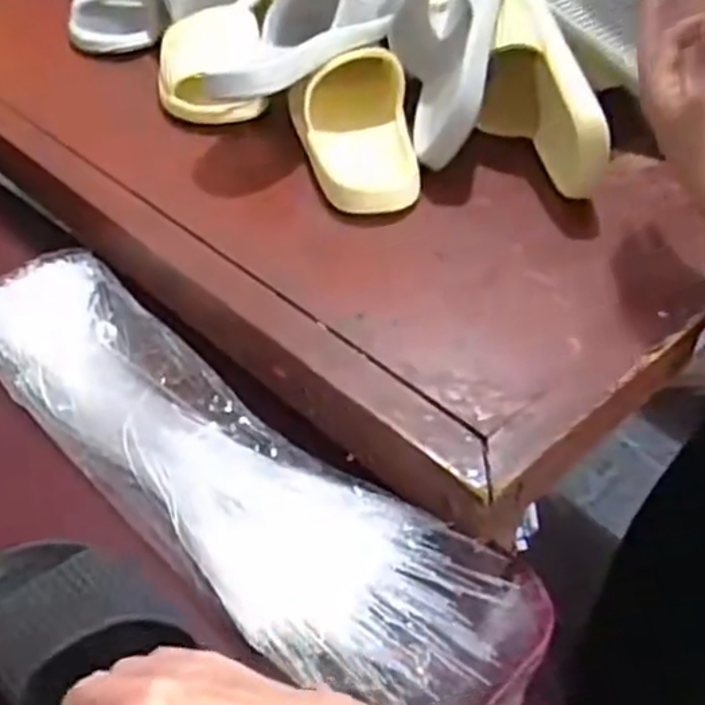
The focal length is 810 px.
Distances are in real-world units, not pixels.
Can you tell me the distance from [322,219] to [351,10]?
0.214 meters

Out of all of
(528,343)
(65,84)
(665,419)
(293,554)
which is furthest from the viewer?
(665,419)

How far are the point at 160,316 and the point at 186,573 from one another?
240 millimetres

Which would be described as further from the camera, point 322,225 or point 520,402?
point 322,225

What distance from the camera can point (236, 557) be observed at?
511 mm

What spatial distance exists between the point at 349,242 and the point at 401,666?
1.106 feet

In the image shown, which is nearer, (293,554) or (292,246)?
(293,554)

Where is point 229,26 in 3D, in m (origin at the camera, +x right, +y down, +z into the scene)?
(-0.123, -0.320, 0.820)

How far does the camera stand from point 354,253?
0.659 meters

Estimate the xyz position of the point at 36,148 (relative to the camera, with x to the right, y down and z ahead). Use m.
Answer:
(-0.301, -0.193, 0.774)

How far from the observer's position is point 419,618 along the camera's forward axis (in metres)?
0.486

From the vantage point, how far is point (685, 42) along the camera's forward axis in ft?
1.815

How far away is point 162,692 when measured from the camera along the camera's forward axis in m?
0.343

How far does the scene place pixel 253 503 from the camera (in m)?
0.538

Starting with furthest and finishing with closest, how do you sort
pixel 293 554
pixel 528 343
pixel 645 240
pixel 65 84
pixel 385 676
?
pixel 65 84
pixel 645 240
pixel 528 343
pixel 293 554
pixel 385 676

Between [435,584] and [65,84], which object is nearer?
[435,584]

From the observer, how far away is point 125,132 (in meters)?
0.813

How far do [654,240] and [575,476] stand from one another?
0.949 meters

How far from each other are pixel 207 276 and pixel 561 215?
284 mm

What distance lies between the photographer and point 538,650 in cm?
48.2

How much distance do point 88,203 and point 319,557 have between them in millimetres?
376

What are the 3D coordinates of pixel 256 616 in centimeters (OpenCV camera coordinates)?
(-5.9, 16.1, 48.4)

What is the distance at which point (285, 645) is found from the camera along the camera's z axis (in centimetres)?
47.0
